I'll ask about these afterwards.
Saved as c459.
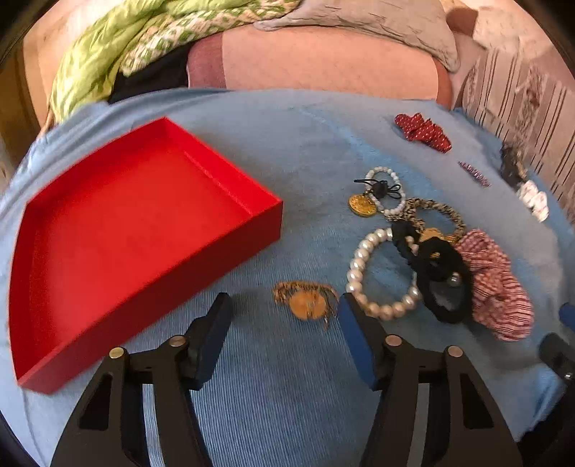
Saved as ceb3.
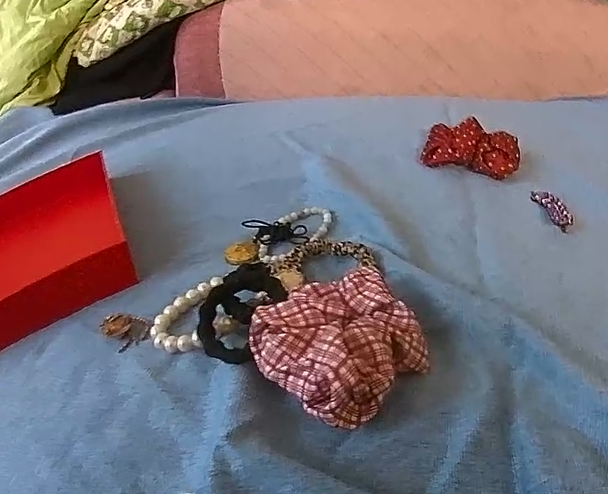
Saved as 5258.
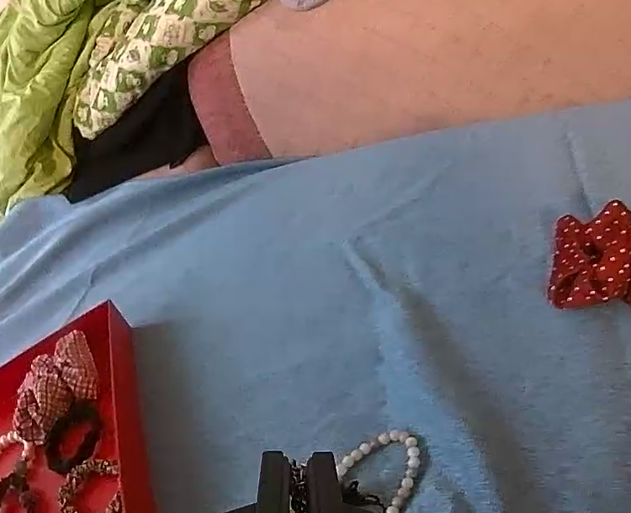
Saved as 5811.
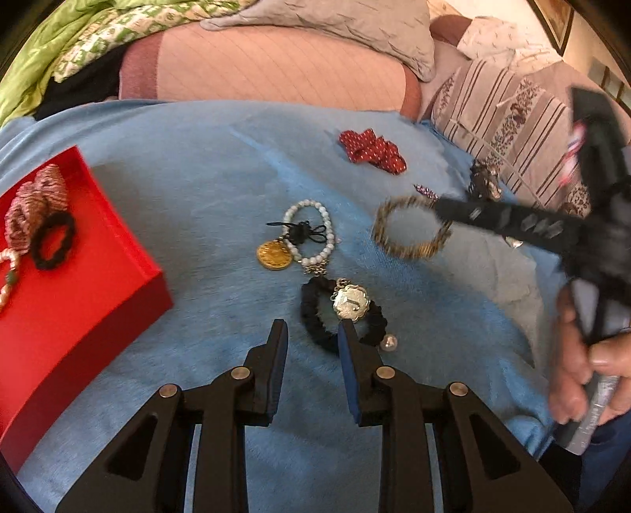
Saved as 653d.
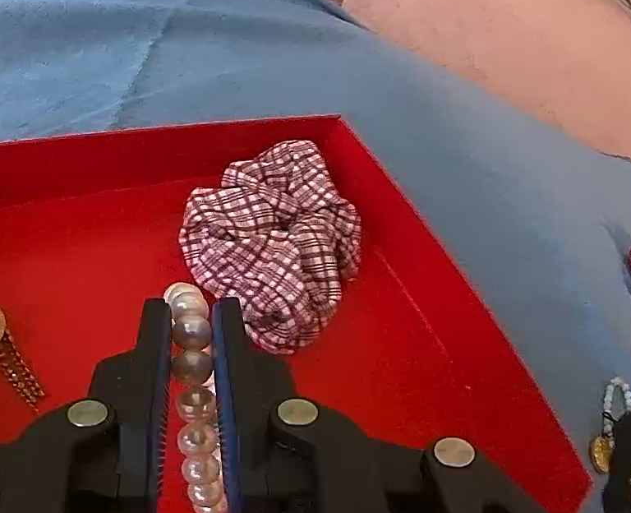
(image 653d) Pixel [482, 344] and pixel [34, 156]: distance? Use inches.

8.4

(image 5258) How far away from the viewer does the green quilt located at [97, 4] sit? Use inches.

26.4

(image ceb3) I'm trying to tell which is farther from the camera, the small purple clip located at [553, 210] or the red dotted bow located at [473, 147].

red dotted bow

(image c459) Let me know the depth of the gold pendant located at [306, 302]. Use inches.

4.8

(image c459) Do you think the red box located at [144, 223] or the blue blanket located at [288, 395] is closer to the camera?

blue blanket

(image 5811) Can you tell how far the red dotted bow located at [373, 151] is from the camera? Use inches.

11.1

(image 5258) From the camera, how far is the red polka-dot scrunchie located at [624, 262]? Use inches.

9.5

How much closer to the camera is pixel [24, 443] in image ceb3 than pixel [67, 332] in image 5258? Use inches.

7.7

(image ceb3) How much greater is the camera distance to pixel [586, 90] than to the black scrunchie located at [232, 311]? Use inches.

14.0

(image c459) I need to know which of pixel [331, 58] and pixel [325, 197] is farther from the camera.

pixel [331, 58]

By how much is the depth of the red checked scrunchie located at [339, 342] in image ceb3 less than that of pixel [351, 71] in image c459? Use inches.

9.2

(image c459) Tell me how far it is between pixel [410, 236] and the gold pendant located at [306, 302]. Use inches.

3.6

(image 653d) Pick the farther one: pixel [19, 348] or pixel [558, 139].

pixel [558, 139]

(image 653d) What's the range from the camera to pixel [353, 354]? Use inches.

8.6

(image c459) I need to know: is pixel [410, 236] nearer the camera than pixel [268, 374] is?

No.

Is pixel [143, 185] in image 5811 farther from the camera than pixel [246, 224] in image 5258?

No.

